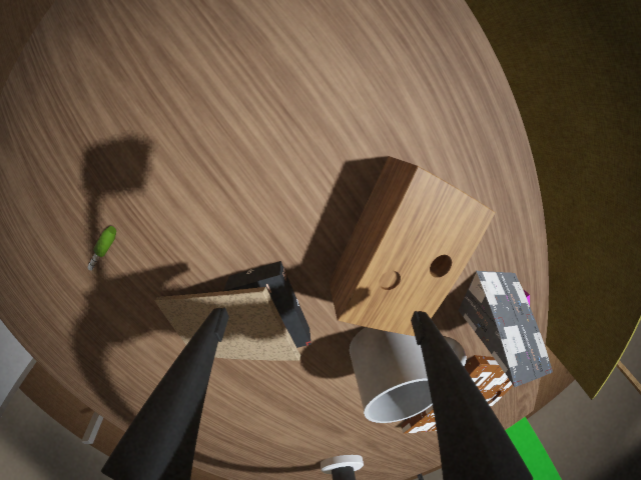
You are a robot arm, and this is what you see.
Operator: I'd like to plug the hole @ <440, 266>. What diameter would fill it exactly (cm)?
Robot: 1.8
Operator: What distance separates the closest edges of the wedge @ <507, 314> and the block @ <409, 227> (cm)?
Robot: 6.9
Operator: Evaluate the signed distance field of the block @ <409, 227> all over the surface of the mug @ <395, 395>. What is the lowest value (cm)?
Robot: 2.2
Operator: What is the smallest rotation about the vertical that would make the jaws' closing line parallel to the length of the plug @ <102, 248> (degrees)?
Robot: 39
